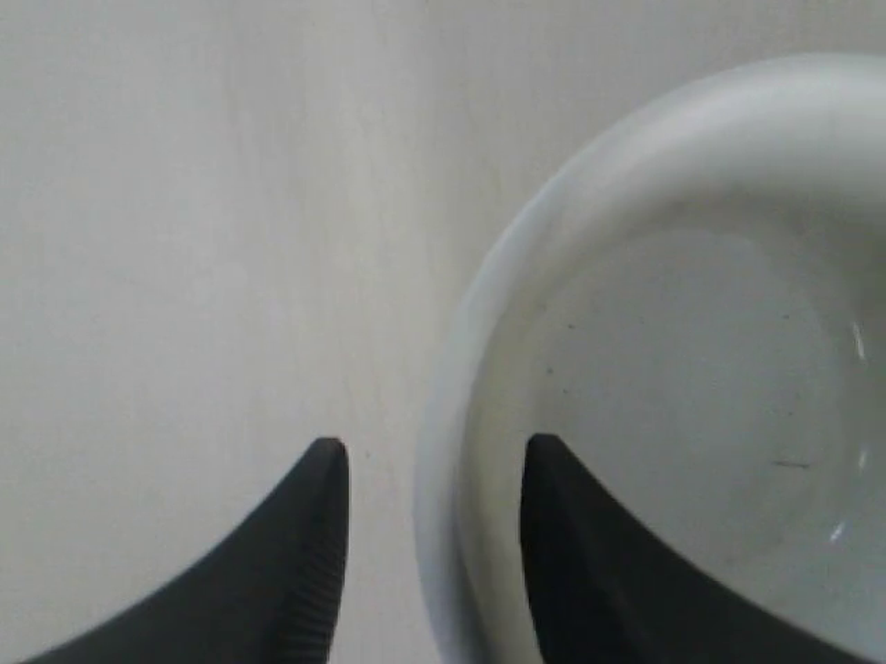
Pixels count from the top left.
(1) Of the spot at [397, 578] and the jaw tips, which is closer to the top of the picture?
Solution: the jaw tips
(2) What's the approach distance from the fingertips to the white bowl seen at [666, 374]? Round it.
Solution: 4 cm
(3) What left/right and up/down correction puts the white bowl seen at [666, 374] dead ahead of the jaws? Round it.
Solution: 5 cm right; 0 cm up
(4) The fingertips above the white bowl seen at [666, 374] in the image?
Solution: no
